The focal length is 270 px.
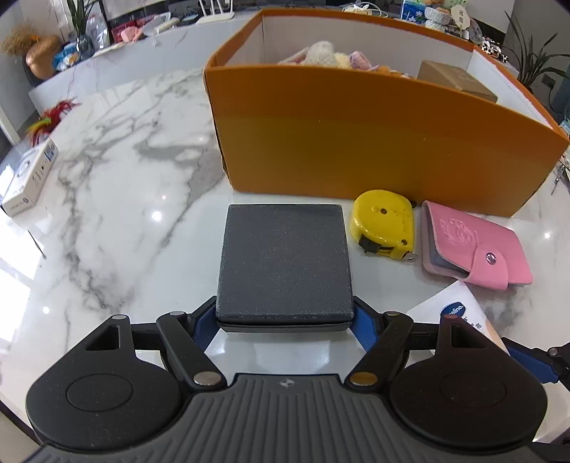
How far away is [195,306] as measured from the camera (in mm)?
178

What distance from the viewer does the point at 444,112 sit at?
134mm

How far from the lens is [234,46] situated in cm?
17.3

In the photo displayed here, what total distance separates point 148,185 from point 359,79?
21.7cm

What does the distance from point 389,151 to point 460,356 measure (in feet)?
0.48

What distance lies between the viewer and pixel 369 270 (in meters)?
0.19

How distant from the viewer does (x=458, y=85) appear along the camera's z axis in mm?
156

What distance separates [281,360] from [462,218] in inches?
7.13

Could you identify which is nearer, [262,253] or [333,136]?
[262,253]

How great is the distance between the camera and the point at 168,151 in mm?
267

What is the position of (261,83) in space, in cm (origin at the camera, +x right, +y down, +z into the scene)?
(-1.4, -9.1, 13.7)

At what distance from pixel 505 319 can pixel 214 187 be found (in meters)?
0.29

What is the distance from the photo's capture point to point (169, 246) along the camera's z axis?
0.20 metres

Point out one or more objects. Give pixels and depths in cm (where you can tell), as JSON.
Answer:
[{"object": "white carton", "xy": [29, 178]}, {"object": "pink card wallet", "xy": [470, 246], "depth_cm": 17.3}, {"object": "yellow tape measure", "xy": [383, 223], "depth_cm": 18.6}, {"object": "brown carton", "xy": [456, 80], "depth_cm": 16.0}, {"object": "orange storage box", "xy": [374, 142], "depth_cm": 16.6}, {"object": "flat dark grey box", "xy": [285, 264], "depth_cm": 12.9}]

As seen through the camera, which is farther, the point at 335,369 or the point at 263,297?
the point at 335,369

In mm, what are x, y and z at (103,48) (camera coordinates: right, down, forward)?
(-1176, -1218, 1066)

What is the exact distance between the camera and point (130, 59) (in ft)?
3.57

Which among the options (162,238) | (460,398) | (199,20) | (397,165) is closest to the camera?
(460,398)
